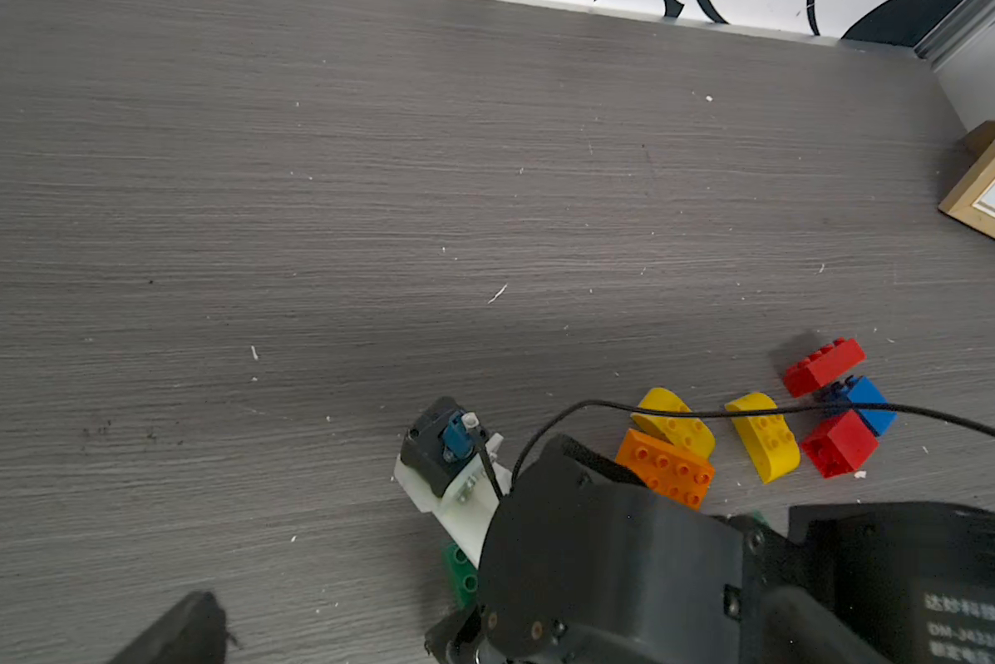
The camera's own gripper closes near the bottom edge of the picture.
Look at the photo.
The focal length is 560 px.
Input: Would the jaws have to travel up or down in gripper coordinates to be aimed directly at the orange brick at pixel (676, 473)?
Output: down
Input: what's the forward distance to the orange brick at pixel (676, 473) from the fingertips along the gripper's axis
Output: 24.1 cm
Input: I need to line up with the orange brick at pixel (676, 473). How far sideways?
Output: 13.7 cm to the right
